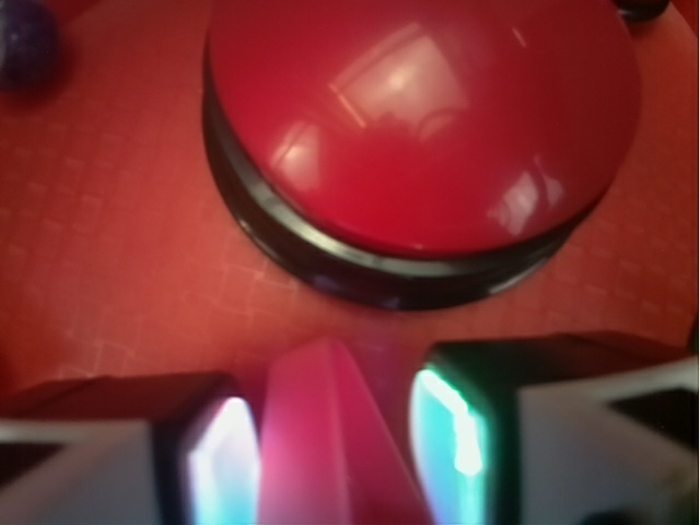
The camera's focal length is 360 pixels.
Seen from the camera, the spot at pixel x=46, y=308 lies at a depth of 83 mm.
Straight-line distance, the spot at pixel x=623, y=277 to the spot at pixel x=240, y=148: 93 mm.
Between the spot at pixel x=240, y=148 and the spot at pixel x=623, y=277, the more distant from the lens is the spot at pixel x=623, y=277.
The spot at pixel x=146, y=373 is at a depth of 82 mm.
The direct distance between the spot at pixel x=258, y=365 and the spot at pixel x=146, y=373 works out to 26 mm.
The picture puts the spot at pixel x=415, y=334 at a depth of 82 mm.
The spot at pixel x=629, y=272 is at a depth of 84 mm.
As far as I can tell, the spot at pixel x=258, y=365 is 82 mm from the camera.
